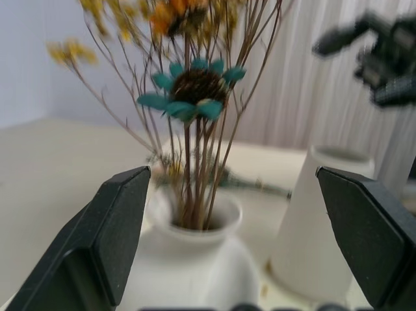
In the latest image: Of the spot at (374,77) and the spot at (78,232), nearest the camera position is the spot at (78,232).
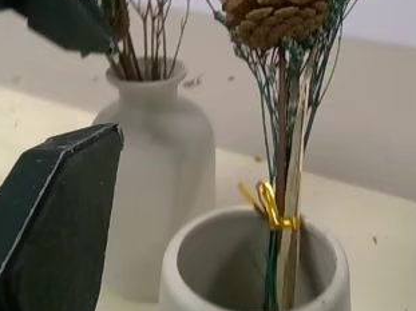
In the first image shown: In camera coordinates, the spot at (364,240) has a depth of 74 millimetres.
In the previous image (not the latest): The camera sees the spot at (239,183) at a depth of 488 millimetres.
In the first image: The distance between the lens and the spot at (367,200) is 72 millimetres.
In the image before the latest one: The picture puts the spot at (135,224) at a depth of 85 millimetres.
